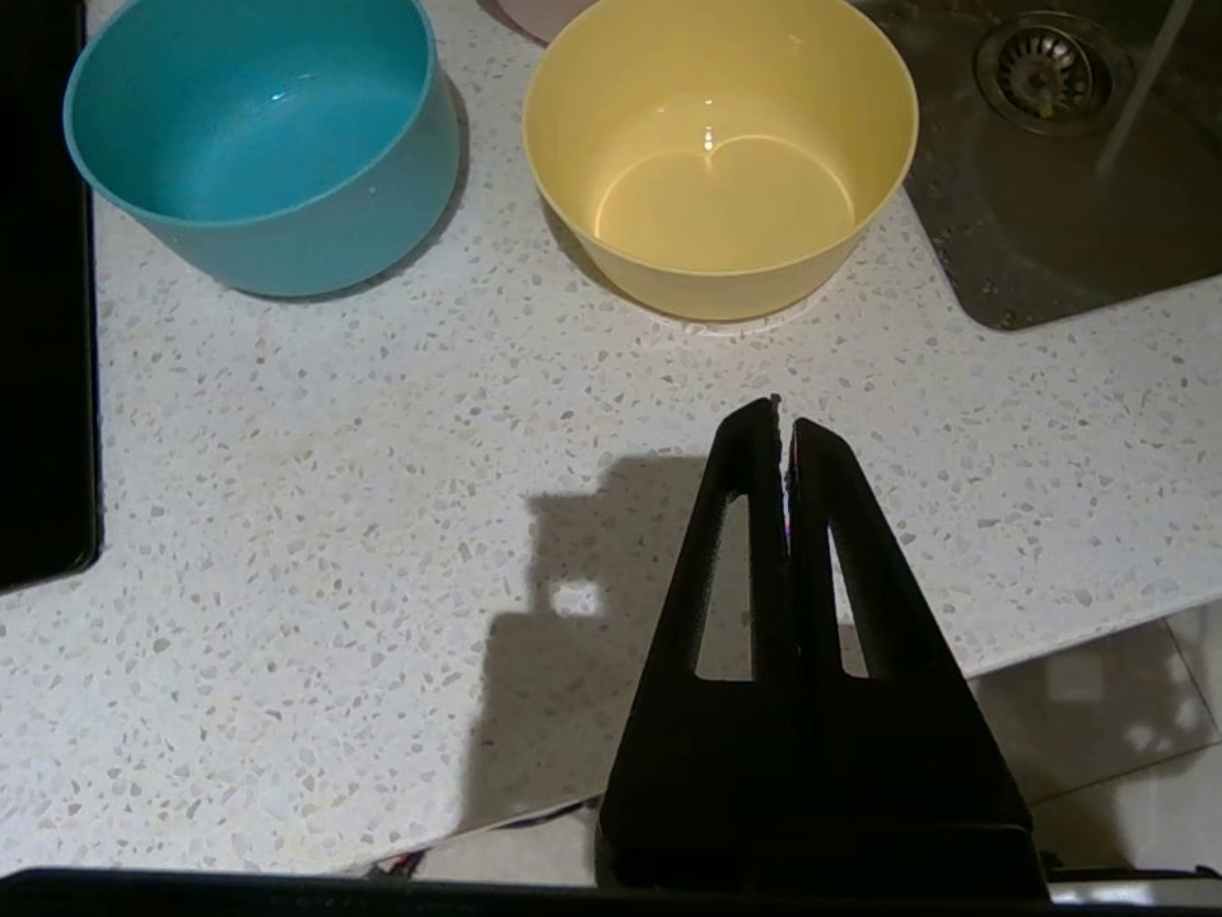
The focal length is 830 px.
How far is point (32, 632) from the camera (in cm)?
25.8
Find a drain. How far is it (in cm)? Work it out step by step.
Location: (1052, 65)
Edges: (976, 53), (1124, 92)
Size in the image = √((1124 − 976)² + (92 − 53)²) = 153 px
Physical size ≈ 5.9 cm
Depth = focal length × physical size / size in the image = 830 × 5.9 / 153 = 32.0 cm
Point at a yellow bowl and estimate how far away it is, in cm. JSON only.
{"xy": [723, 110], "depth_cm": 31.4}
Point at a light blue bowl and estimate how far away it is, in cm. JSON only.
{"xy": [260, 110], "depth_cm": 31.5}
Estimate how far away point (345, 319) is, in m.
0.299
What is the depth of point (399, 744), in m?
0.243
